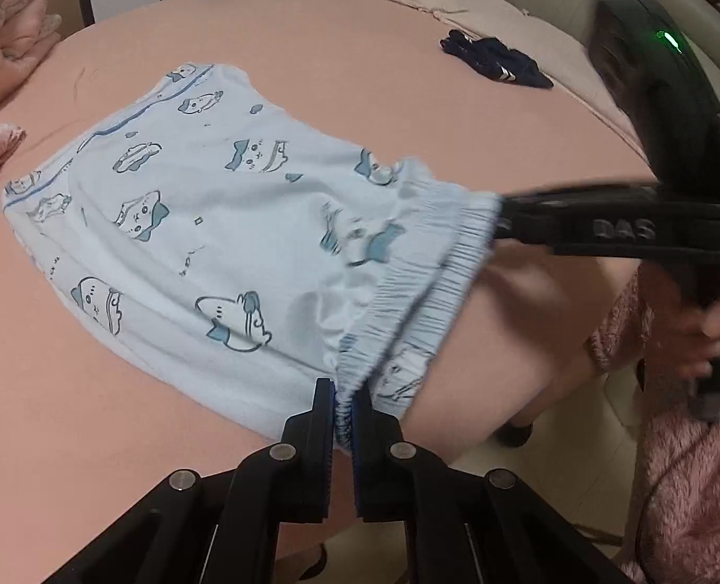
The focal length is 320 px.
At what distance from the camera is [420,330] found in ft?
0.49

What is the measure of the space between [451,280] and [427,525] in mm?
118

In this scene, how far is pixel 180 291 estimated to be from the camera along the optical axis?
0.472ft

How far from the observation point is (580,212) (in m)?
0.13

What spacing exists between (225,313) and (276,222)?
5.7 centimetres

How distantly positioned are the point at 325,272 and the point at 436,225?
6.2cm

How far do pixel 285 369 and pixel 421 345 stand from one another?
64 millimetres

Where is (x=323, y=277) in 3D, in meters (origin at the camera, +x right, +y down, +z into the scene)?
(-0.018, -0.007, 0.156)

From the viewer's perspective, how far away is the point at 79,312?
141mm

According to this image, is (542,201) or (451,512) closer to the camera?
(451,512)

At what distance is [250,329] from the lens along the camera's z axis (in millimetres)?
146

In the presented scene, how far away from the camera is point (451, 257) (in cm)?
15.5

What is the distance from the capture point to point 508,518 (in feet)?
0.17

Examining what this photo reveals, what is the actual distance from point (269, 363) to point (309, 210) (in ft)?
0.28

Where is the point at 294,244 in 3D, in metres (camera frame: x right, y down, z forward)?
(-0.034, -0.024, 0.164)

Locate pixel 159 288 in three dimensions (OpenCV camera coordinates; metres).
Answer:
(-0.101, -0.002, 0.142)

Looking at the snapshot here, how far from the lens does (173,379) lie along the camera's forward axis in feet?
0.46

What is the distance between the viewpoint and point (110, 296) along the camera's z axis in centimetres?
13.9
